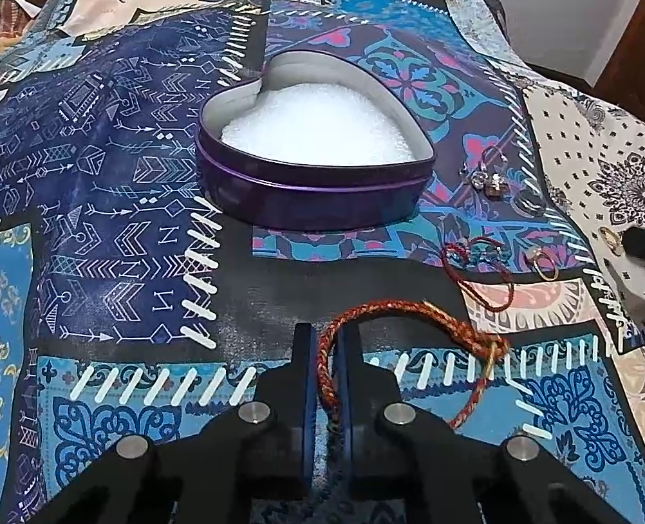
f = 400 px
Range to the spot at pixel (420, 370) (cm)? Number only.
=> 12.9
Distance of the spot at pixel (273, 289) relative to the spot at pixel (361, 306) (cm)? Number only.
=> 3.2
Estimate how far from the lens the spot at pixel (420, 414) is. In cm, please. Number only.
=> 8.0
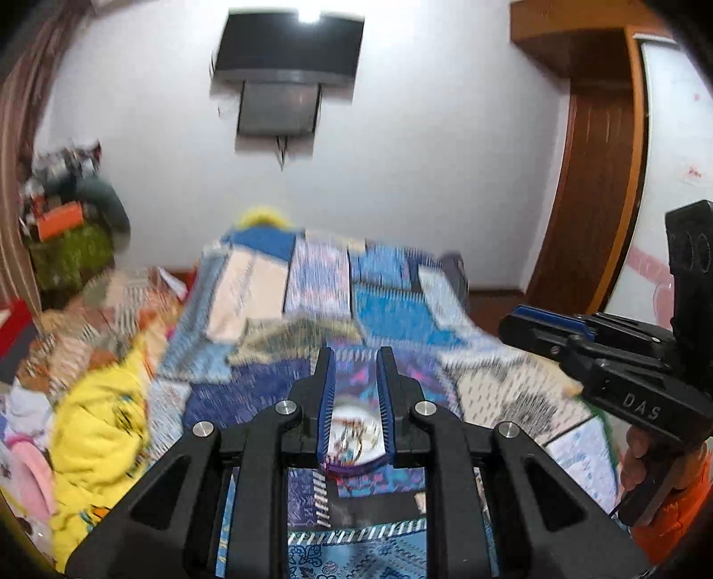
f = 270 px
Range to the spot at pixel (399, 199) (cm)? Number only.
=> 155.7
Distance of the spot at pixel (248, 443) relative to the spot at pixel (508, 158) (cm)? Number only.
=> 209.6
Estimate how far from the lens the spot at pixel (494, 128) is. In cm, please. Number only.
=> 144.7
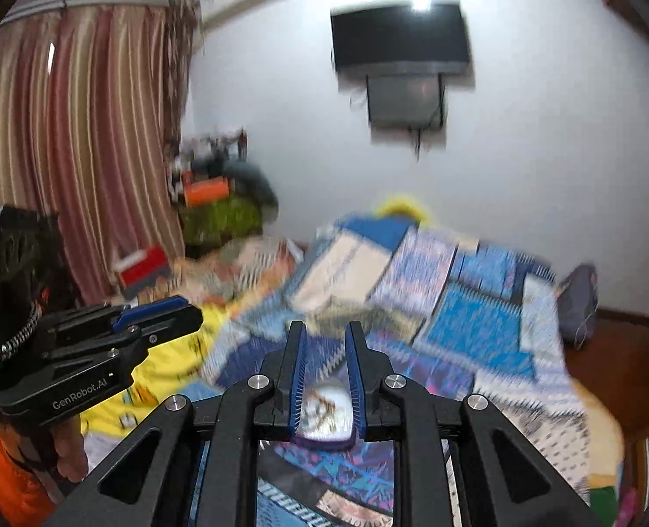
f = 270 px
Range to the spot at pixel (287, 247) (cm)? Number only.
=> 116.7
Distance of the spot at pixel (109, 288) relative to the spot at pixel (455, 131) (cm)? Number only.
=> 226.5
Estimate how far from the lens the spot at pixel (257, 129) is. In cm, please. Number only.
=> 168.4
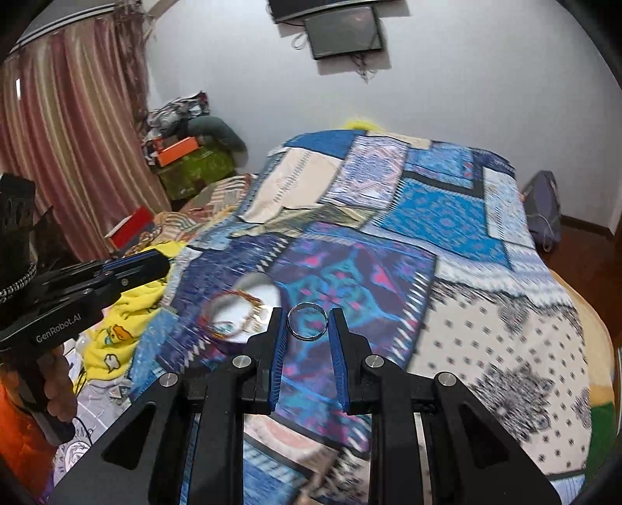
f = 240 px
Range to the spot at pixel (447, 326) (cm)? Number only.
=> 20.5
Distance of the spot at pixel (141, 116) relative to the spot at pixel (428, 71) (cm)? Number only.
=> 219.0
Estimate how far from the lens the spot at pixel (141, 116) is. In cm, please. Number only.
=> 148.7
